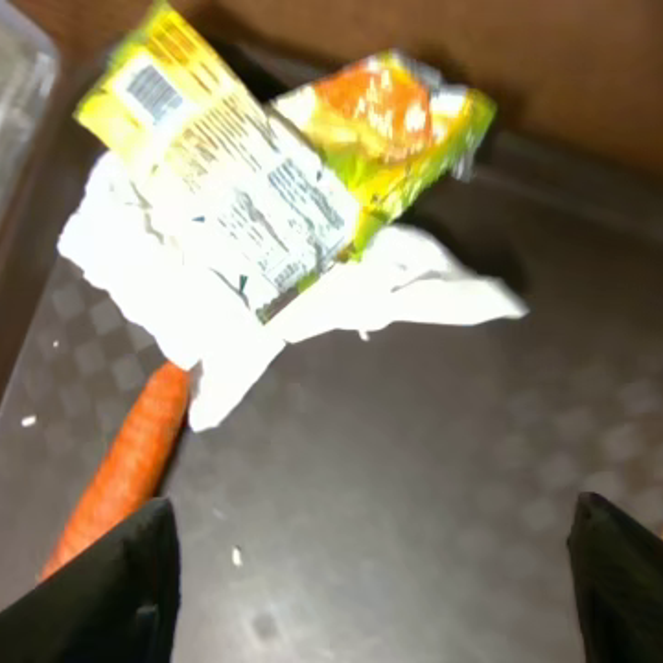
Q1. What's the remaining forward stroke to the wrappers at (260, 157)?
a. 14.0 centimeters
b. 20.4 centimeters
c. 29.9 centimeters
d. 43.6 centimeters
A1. a

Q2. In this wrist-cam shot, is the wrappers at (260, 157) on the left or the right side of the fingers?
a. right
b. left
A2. b

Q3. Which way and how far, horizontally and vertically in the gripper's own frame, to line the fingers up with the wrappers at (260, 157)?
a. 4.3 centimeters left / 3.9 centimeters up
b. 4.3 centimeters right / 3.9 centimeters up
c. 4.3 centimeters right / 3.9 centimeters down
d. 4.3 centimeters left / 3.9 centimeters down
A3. a

